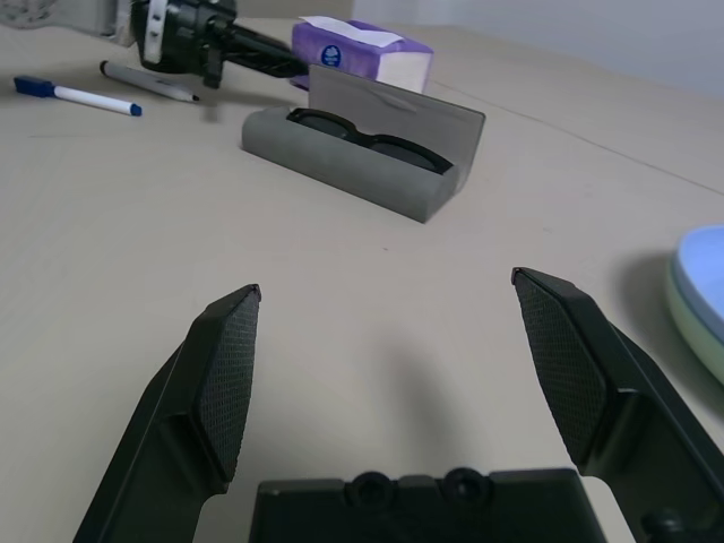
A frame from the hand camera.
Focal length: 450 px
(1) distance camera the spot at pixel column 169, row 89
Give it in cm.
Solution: 41.0 cm.
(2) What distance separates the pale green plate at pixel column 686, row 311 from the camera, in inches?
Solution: 8.7 in.
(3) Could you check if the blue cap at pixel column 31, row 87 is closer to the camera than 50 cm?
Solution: Yes.
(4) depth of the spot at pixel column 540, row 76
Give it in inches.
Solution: 33.0 in.
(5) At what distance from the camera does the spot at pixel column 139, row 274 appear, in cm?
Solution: 21.5 cm.
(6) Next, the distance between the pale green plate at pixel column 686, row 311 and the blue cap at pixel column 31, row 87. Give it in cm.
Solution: 49.1 cm.
